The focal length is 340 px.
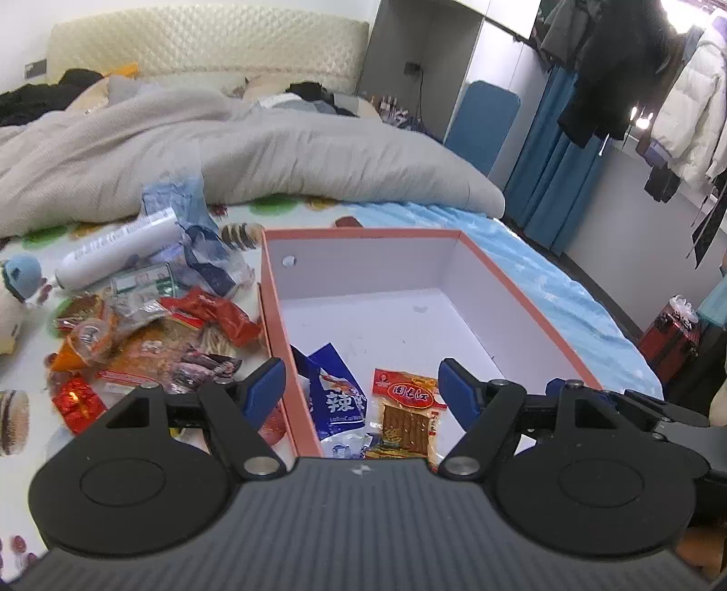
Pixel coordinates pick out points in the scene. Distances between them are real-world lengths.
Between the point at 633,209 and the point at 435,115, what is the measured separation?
1396mm

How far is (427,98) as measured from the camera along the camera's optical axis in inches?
72.39

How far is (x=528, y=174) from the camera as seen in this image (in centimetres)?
212.5

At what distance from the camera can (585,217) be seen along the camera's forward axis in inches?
76.21

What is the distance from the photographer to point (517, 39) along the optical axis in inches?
57.42

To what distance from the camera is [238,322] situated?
0.384 m

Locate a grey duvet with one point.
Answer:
(226, 151)

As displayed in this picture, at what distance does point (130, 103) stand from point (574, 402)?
0.885m

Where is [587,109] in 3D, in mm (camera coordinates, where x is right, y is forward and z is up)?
(882, 990, 694)

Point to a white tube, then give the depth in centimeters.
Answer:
(118, 247), 40.4 centimeters

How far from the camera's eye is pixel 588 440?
59mm

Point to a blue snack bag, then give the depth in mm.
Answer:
(338, 399), 300 mm

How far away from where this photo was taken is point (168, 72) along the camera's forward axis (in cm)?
127.2

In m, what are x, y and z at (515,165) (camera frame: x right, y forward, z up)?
(1.103, 2.178, 0.870)

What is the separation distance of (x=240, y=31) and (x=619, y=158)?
233.7cm

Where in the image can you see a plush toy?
(17, 291)

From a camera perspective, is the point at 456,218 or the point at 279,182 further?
the point at 456,218

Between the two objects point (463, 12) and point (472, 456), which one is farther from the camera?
point (463, 12)

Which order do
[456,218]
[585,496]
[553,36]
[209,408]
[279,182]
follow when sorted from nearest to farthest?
[585,496], [209,408], [279,182], [456,218], [553,36]

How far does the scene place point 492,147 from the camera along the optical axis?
1545 mm

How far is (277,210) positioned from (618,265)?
2.152 m

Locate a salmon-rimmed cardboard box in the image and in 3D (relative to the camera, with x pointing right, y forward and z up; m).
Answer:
(363, 234), at (0.001, 0.462, 0.069)
